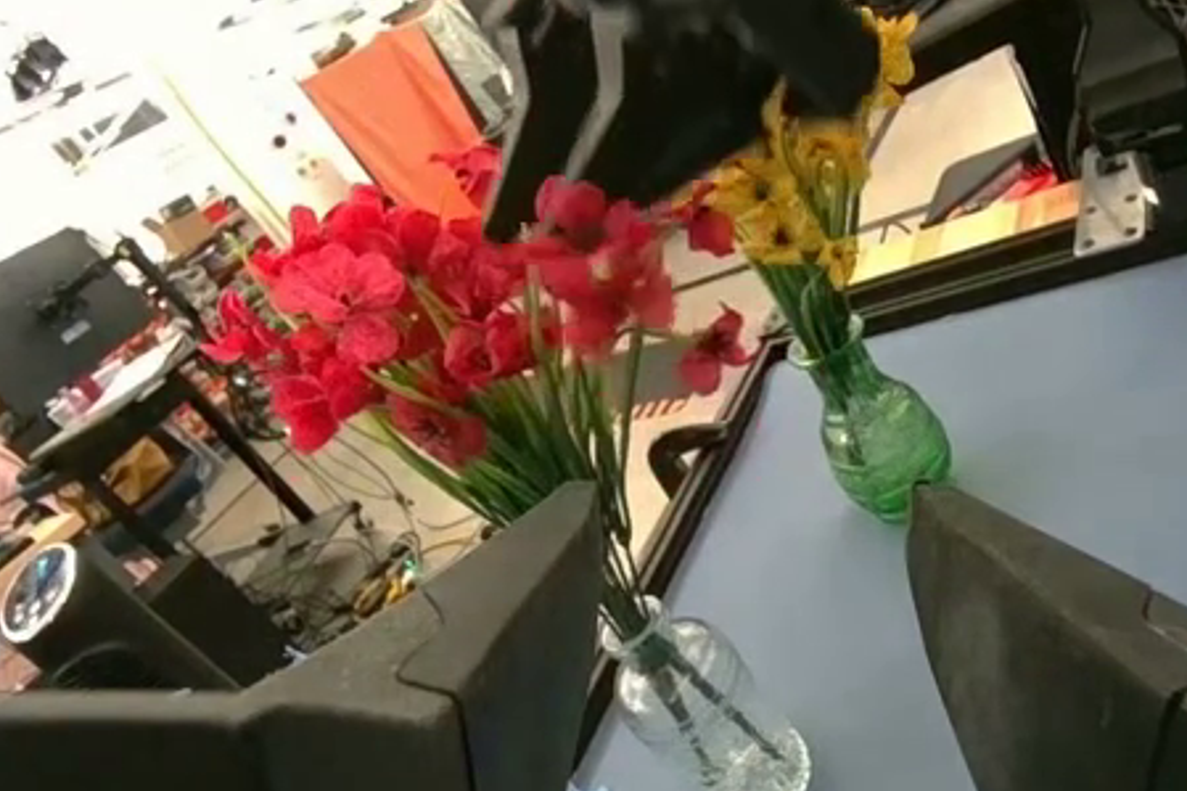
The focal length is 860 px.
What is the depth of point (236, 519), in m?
3.880
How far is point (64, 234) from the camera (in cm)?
308.7
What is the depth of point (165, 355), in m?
3.196
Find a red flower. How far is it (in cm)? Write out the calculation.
Location: (715, 350)
Edge pixels: (688, 384), (742, 330)
Apparent size = √((742 - 688)² + (384 - 330)²) = 76 px
Real size ≈ 2.5 cm
Depth = focal length × real size / apparent size = 860 × 2.5 / 76 = 28.3 cm
